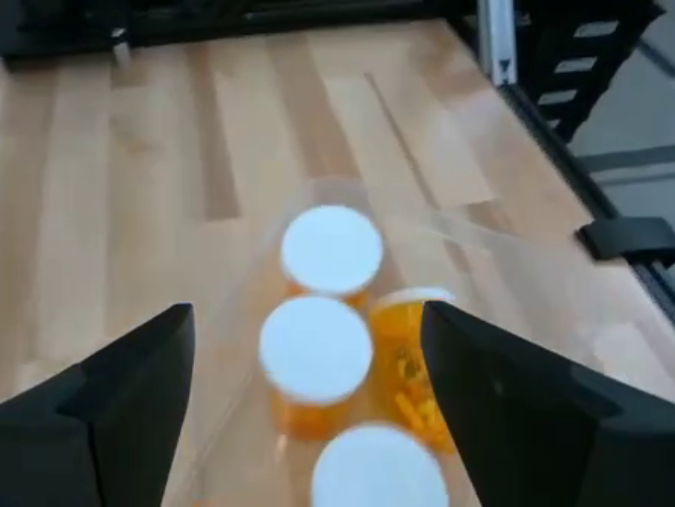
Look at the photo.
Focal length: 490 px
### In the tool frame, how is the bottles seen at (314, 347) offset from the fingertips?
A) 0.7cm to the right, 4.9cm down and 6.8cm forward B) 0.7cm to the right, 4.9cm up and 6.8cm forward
A) 0.7cm to the right, 4.9cm down and 6.8cm forward

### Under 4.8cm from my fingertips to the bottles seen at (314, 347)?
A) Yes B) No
B) No

